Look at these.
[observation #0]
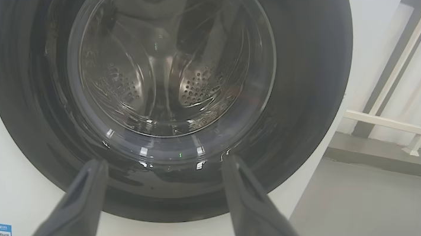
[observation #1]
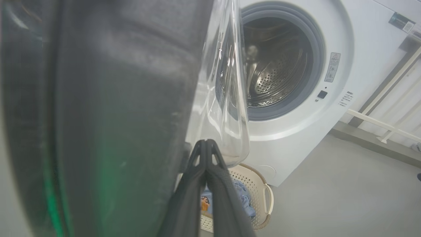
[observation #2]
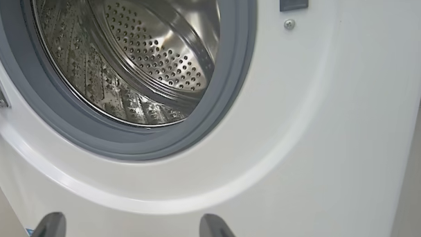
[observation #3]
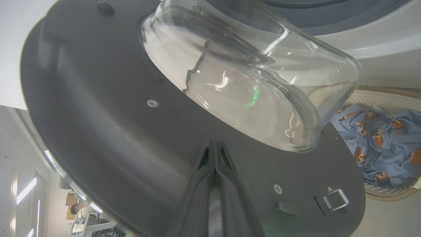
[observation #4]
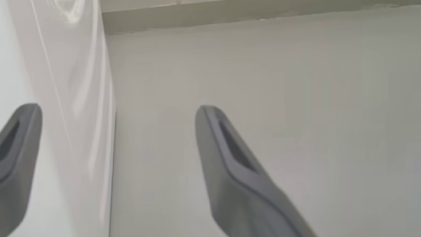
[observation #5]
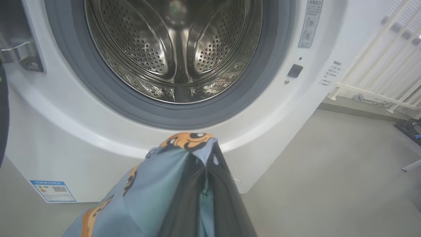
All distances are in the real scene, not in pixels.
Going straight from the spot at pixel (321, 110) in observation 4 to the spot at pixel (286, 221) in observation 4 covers 80 cm.
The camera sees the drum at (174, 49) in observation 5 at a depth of 56 cm.
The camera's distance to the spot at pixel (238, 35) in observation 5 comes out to 57 cm.
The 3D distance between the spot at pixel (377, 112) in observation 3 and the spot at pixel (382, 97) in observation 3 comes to 6 cm.
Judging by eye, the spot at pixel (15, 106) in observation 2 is 48 cm from the camera.
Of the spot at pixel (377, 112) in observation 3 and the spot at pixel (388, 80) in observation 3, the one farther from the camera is the spot at pixel (377, 112) in observation 3.
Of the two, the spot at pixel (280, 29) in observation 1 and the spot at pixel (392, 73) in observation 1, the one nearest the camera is the spot at pixel (280, 29) in observation 1.
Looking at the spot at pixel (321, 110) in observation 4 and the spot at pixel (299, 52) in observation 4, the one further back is the spot at pixel (299, 52) in observation 4.
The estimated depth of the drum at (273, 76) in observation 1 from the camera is 51 cm.
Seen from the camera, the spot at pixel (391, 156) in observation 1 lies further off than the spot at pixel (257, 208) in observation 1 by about 89 cm.
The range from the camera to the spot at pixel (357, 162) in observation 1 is 120 cm.
